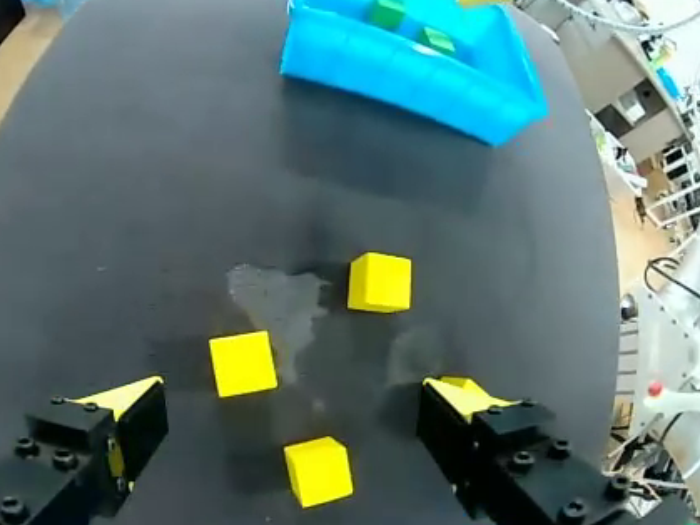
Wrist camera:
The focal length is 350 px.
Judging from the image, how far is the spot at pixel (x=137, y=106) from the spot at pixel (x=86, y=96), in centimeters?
approx 4.8cm
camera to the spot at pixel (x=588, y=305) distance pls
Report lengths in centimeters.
Approximately 33.1cm.
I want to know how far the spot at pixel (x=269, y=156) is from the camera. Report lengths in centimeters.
23.0cm or so.
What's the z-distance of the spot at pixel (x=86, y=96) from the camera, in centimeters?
I'd estimate 18.7cm.
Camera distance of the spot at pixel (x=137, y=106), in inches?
It's about 8.0in away.
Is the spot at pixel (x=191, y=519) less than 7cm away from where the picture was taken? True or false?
false
